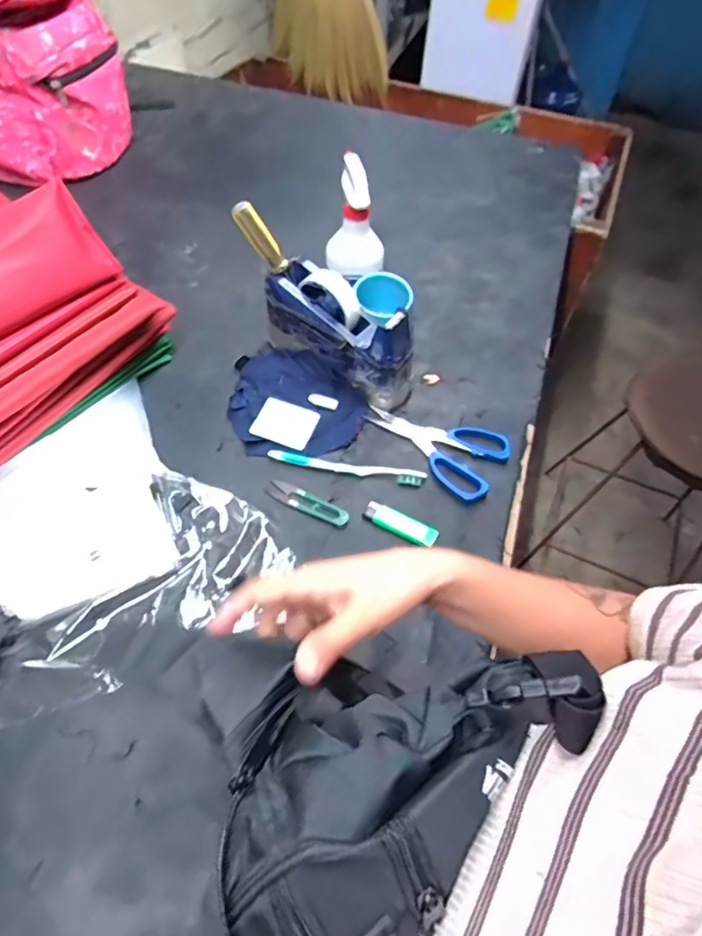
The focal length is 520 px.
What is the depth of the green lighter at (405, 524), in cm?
55.9
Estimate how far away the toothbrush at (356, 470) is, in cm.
59.8
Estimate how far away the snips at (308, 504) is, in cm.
57.5
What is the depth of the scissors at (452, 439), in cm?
62.8
